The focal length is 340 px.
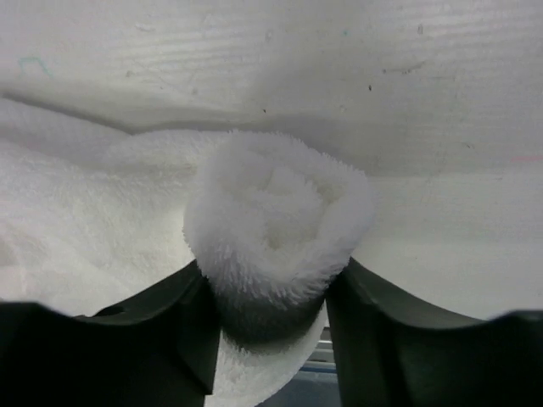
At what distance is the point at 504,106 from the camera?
0.435 feet

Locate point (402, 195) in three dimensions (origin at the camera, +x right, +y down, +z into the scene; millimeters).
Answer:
(64, -7, 171)

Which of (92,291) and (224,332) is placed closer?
(224,332)

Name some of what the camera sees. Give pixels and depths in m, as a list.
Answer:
- thick white coil (277, 225): 0.122 m

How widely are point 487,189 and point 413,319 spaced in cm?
12.8

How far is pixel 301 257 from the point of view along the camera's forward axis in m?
0.112

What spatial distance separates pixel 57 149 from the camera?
0.167 metres

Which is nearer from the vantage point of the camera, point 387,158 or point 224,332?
point 224,332

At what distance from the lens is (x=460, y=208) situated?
172 millimetres

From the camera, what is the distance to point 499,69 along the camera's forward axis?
123 millimetres

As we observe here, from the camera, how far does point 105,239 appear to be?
192mm

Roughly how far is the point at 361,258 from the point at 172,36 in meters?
0.159

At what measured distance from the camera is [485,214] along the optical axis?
0.173 metres

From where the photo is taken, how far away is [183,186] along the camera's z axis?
0.163 m

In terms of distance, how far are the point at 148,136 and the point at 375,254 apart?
0.145 metres

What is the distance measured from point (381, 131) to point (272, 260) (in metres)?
0.079

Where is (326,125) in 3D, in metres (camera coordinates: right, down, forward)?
(0.021, -0.038, 0.149)

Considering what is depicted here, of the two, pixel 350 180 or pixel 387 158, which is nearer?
pixel 350 180
